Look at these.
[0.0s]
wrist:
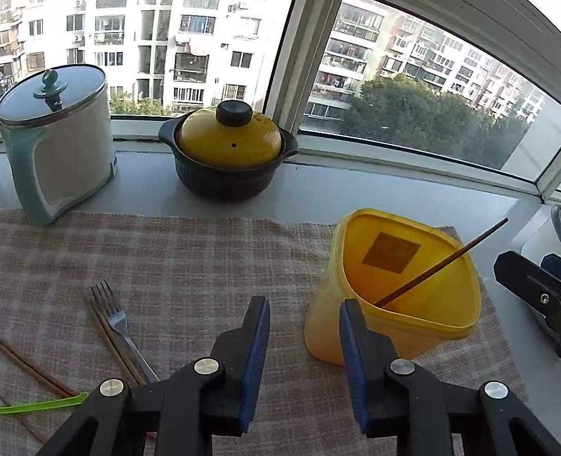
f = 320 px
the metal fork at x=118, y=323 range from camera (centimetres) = 29.5
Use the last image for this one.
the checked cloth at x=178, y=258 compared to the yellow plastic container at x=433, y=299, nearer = yellow plastic container
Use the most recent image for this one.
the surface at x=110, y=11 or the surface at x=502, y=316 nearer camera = surface at x=110, y=11
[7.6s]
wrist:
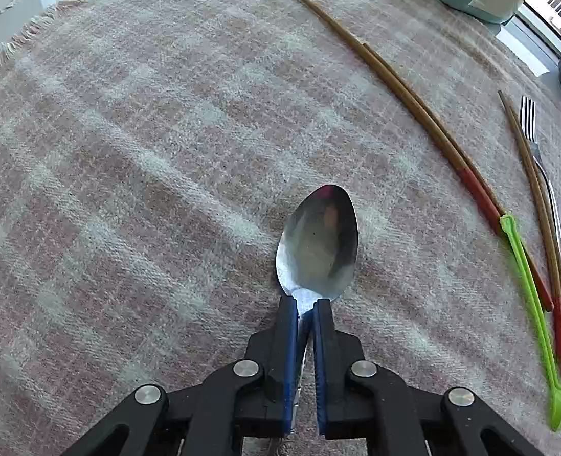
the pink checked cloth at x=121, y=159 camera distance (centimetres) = 13.3
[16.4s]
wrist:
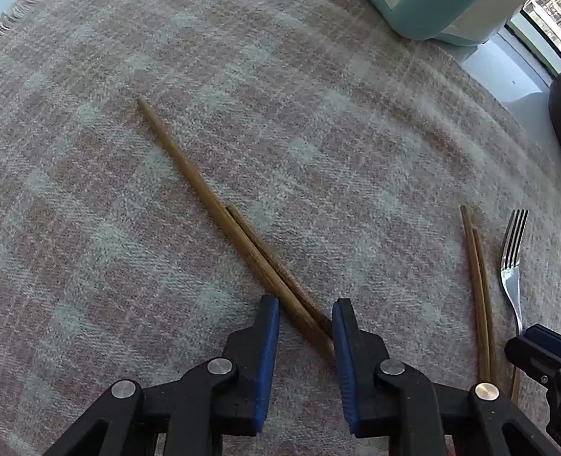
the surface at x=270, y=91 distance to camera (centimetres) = 14.8
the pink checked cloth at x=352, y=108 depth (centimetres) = 15.7
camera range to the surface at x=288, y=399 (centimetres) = 12.0
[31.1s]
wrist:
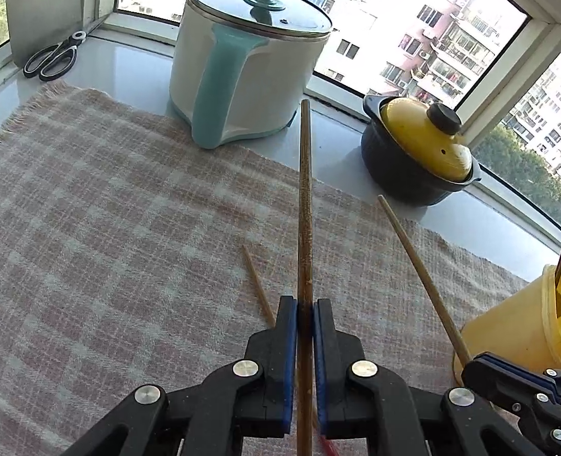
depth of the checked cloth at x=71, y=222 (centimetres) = 24.4
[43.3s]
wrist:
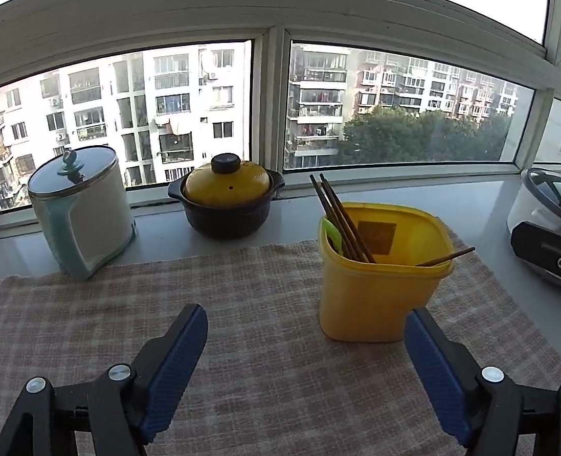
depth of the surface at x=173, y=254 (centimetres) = 49.8
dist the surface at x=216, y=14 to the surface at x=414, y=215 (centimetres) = 42.3
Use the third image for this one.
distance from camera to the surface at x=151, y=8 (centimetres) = 14.4
